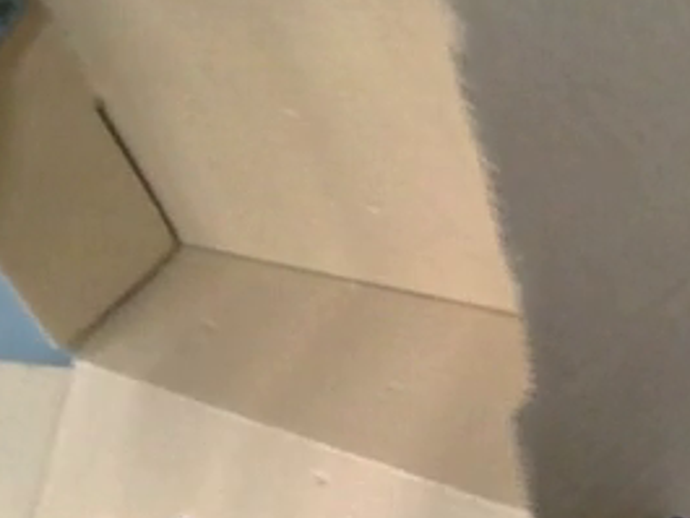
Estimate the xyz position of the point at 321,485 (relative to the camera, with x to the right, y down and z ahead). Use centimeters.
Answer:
(-0.7, 6.6, 29.6)

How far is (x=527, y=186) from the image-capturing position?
0.13 m

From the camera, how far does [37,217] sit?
348 millimetres

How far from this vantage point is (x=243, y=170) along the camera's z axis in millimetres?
331

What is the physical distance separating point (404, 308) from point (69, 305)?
0.12 m

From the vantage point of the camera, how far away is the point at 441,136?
266 millimetres

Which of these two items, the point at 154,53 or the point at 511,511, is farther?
the point at 154,53

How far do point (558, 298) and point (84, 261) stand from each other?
25.9cm

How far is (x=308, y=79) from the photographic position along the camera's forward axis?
11.11 inches

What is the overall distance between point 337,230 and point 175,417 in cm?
8.1

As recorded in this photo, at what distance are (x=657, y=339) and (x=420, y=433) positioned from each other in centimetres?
15.1

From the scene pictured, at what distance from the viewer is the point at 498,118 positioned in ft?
0.41

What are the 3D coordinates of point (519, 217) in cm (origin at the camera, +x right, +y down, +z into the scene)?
(2.2, -0.5, 12.7)

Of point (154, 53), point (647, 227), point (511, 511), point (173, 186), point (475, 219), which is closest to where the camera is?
point (647, 227)

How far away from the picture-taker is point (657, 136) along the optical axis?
0.436 feet

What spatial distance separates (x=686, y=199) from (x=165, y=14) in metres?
0.20

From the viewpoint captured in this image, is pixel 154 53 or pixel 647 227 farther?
pixel 154 53

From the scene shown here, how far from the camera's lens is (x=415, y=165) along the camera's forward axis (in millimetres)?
279

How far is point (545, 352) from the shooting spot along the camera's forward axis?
5.20 inches

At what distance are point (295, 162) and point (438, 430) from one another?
90mm

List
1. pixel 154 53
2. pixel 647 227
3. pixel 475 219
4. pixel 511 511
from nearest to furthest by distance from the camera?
1. pixel 647 227
2. pixel 511 511
3. pixel 475 219
4. pixel 154 53

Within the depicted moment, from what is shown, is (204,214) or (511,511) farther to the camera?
(204,214)

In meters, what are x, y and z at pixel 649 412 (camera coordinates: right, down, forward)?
(0.045, 0.022, 0.145)
